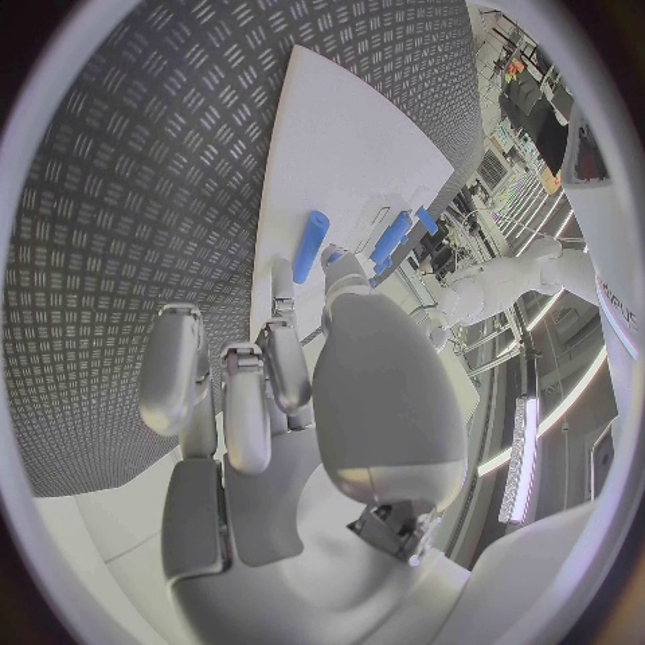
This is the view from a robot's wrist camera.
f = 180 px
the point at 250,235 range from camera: 3.9 inches
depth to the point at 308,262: 5.1 inches
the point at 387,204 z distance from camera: 6.1 inches
